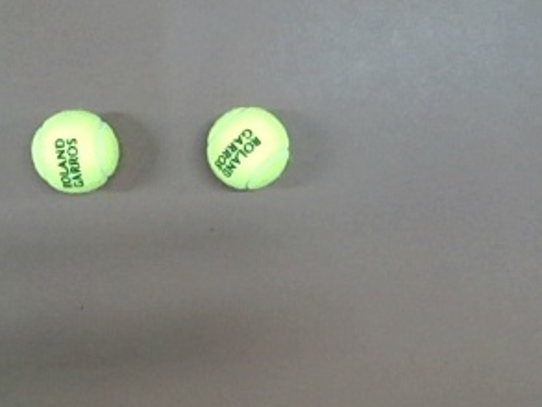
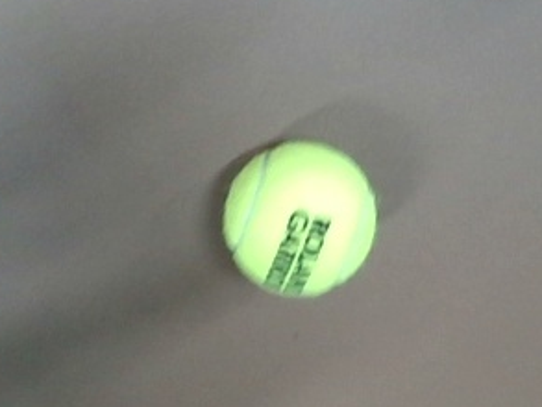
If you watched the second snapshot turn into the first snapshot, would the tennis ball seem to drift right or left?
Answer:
left
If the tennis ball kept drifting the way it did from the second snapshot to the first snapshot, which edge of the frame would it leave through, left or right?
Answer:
left
